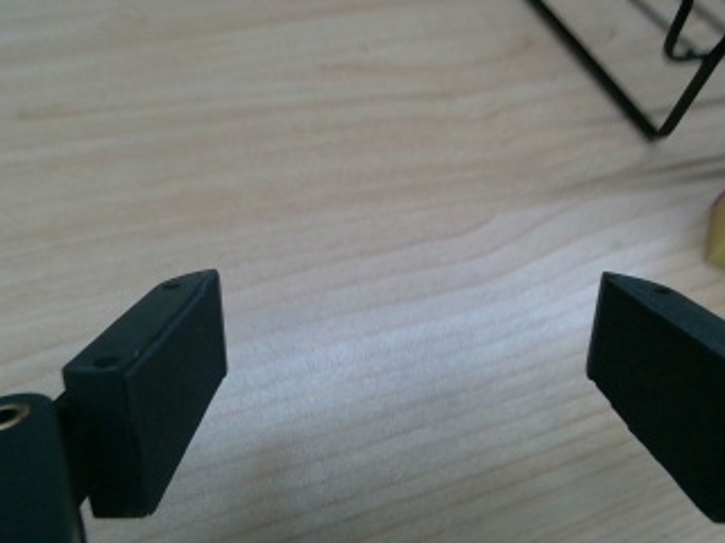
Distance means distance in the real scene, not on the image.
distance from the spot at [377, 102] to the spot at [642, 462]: 150 mm
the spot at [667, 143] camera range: 187 mm
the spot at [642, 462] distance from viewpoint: 121 mm
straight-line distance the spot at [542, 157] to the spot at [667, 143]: 51 mm
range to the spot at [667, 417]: 76 mm
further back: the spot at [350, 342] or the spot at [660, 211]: the spot at [660, 211]
